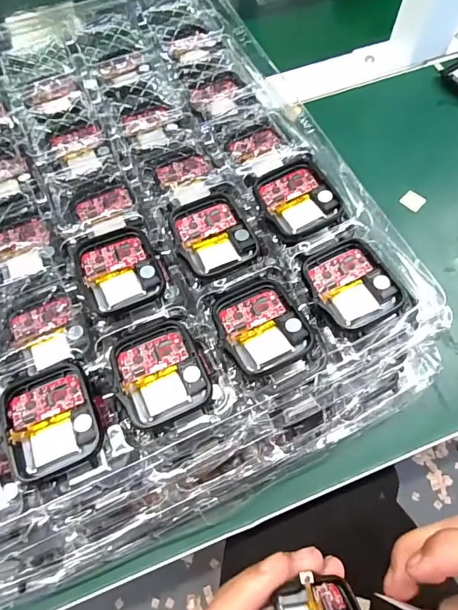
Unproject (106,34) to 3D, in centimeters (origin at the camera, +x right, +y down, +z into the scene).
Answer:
(-8.2, -18.1, 26.6)

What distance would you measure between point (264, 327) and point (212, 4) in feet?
0.777

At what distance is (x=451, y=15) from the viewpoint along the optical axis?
1.135 feet

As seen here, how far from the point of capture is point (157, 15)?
270mm

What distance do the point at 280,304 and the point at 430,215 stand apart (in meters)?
0.191

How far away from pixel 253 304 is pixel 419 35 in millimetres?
335

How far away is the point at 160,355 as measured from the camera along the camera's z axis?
18.0 cm

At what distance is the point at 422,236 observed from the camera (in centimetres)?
30.1

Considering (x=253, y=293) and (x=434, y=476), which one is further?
(x=434, y=476)

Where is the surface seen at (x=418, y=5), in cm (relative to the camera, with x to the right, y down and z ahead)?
(16.5, -26.1, 34.4)

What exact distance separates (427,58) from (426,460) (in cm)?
83.0

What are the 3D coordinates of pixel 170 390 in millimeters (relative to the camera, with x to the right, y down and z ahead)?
(-26, 38, 175)

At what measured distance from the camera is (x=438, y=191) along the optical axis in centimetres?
31.4

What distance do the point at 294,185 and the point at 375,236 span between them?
0.167 feet

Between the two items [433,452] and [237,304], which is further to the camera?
[433,452]

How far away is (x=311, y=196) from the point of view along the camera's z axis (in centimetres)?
20.9

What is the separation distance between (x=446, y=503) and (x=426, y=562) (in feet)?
2.836

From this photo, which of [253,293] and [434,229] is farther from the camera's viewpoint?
[434,229]

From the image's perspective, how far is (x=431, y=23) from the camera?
13.69 inches

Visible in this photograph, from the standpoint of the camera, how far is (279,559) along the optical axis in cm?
16.7

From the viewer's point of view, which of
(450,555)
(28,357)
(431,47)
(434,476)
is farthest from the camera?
(434,476)

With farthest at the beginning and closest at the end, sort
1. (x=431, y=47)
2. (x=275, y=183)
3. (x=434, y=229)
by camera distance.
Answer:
(x=431, y=47), (x=434, y=229), (x=275, y=183)

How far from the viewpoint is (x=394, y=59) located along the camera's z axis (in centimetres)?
37.0
